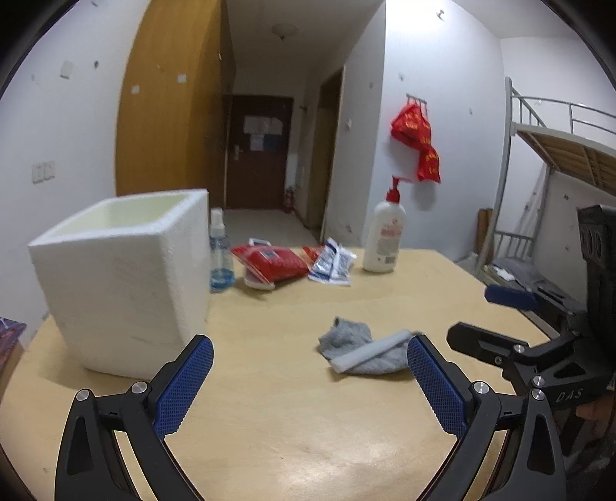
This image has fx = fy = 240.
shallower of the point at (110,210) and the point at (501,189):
The point at (110,210).
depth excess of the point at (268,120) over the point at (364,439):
126 inches.
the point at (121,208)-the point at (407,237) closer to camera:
The point at (121,208).
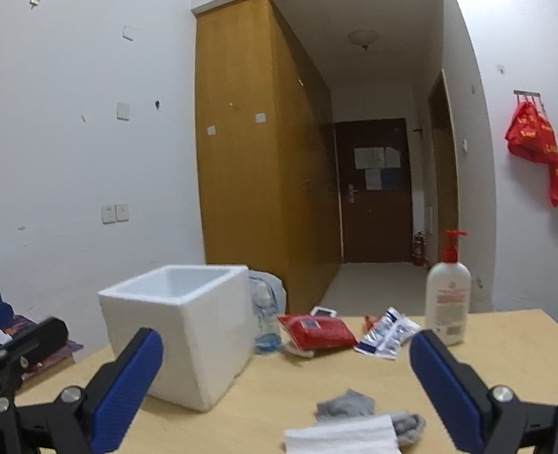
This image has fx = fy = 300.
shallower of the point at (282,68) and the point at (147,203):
The point at (147,203).
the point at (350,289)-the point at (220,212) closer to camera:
The point at (220,212).
